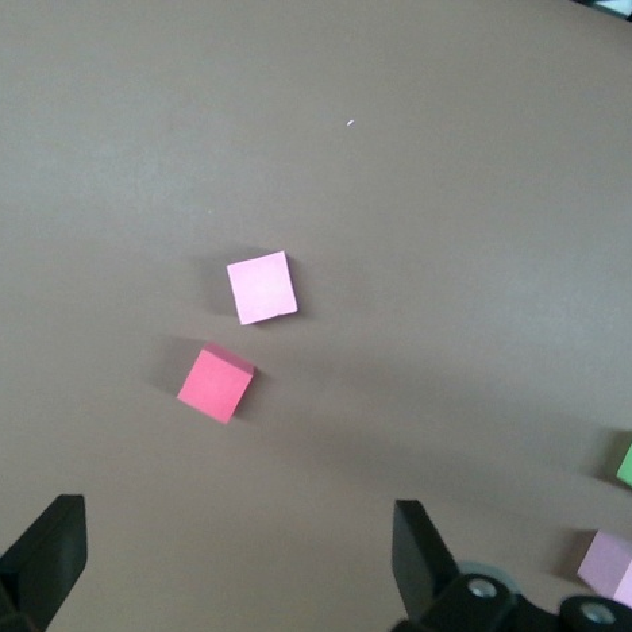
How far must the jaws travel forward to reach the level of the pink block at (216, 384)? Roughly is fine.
379mm
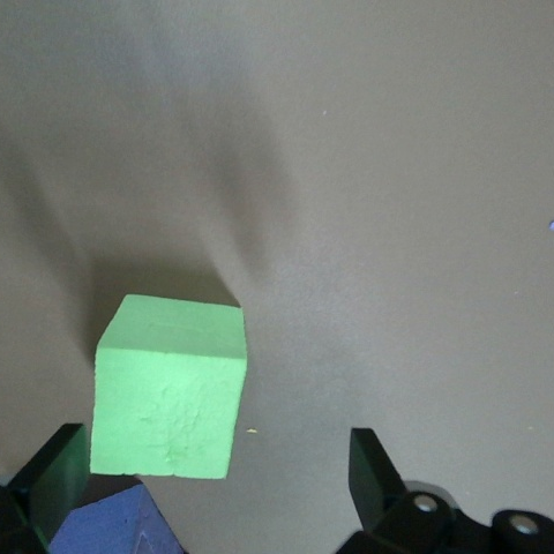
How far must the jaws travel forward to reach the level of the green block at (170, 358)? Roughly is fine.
14mm
